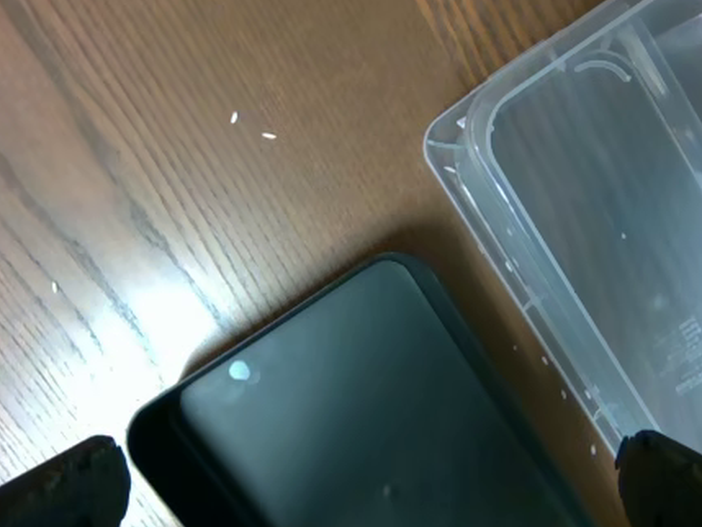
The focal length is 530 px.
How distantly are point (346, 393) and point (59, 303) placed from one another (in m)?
0.176

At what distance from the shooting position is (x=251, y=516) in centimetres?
33.2

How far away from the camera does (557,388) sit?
32.2 cm

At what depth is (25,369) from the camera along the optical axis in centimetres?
31.9

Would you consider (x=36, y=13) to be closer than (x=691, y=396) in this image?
Yes

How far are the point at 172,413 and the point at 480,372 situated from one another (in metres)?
0.188

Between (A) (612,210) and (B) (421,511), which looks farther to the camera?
(B) (421,511)

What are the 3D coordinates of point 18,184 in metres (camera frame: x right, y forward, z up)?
(-0.186, 0.304, 0.044)

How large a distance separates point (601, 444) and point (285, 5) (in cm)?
32.2

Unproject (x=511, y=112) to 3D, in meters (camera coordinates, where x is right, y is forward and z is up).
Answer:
(0.092, 0.301, 0.086)

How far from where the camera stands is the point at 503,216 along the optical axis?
1.011 feet

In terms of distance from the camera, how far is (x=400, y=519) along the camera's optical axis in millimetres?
333

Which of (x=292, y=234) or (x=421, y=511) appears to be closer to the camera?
(x=292, y=234)

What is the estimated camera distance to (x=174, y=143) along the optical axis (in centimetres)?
30.2

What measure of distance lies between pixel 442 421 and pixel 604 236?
0.148m

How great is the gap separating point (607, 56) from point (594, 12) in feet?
0.083

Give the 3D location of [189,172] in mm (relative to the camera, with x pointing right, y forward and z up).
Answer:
(-91, 304, 51)

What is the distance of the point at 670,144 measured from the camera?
0.303m

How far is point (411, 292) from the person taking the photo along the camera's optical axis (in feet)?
1.031

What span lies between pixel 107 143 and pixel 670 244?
332mm

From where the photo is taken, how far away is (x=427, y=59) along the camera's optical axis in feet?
0.975
